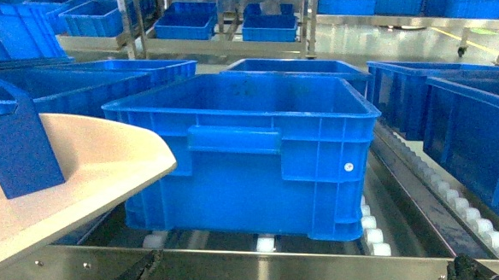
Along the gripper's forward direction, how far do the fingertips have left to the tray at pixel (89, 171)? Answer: about 19.9 centimetres
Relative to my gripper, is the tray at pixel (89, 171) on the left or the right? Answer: left
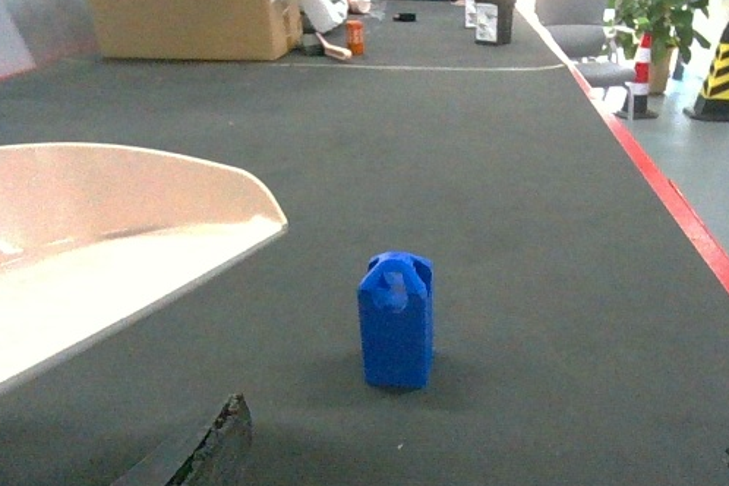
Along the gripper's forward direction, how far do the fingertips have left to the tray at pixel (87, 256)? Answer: about 22.6 centimetres
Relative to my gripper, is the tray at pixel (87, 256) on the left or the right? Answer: left
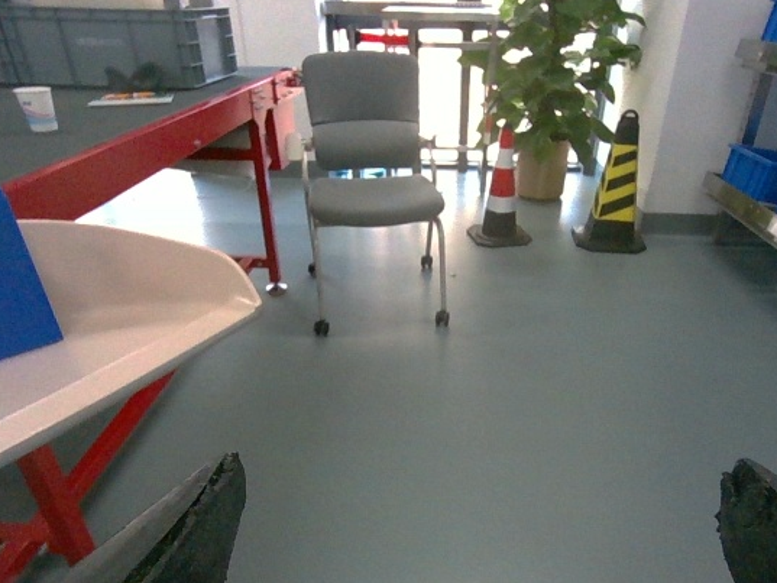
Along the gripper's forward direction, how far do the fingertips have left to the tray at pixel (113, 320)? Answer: about 20.3 centimetres
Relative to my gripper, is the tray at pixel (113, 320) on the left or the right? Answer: left
